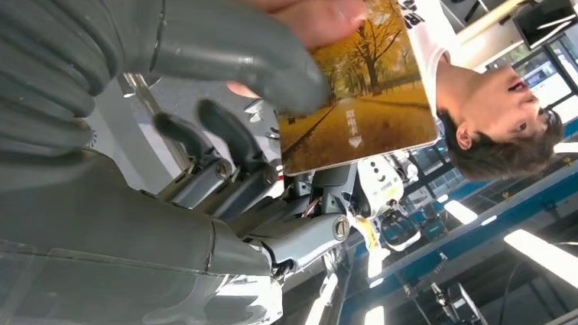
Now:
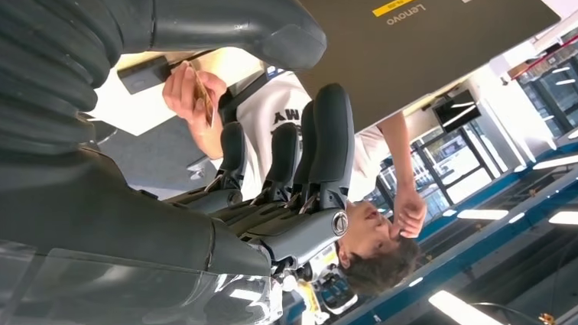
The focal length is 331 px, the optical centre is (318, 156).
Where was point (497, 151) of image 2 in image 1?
out of view
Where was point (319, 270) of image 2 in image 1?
[377, 206]
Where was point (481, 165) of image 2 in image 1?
[573, 92]
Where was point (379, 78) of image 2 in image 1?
out of view
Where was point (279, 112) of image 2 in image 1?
hidden
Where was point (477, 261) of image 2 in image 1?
[563, 199]
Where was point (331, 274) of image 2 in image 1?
[391, 211]
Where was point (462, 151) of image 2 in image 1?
[550, 79]
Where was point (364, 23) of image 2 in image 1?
out of view
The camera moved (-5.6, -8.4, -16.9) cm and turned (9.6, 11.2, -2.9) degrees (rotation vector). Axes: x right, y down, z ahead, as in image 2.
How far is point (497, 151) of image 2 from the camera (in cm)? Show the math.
In image 1: out of view, so can't triangulate
Estimated depth ≈ 580.0 cm
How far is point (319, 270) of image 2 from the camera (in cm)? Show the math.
In image 1: (377, 206)
Lens distortion: small
Without the rotation = (377, 206) rotated by (-9.6, -11.2, 2.9) degrees = (309, 265)
Shift in x = 309 - 319 = -10 px
Pixels from centre = 309 - 318 = -9 px
Depth = (focal length * move right - pixels from centre * move ahead) / shift = (331 * (-5.6) - (-9) * (-16.9)) / (-10) = (-1853.6 - 152.1) / (-10) = -2005.7 / (-10) = 200.6 cm
